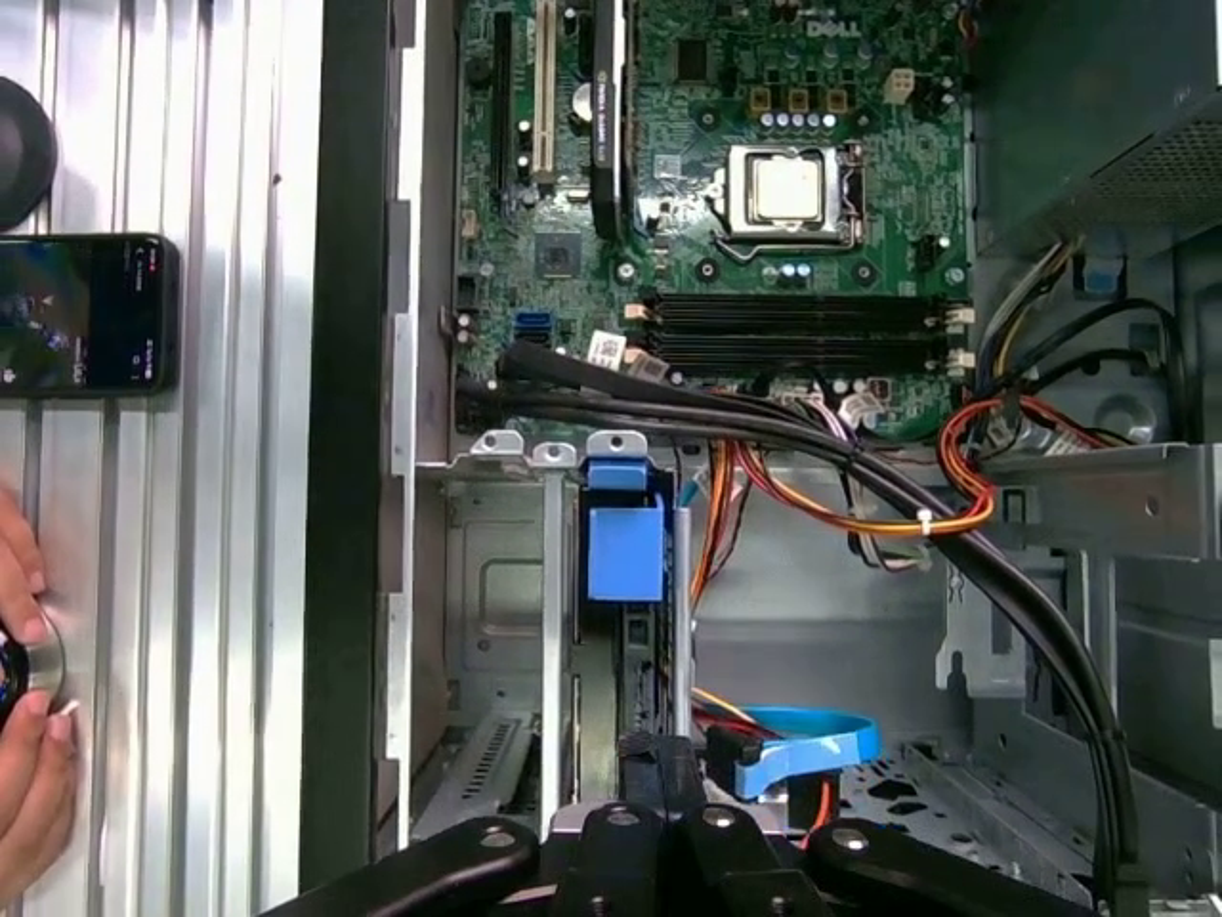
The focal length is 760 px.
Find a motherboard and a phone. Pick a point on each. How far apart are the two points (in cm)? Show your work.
Motherboard: pixel (711, 191), depth ≈ 36.1 cm
Phone: pixel (86, 300), depth ≈ 36.5 cm
Offset in the image plane ≈ 30.8 cm
Depth offset = 36.5 - 36.1 = 0.4 cm
Straight-line distance = √(offset in the image plane² + depth offset²) = √(30.8² + 0.4²) = 30.8 cm
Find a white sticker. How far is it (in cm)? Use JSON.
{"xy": [608, 344], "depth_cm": 28.9}
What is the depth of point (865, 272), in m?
0.36
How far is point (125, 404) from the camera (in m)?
0.38
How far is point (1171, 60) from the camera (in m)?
0.24
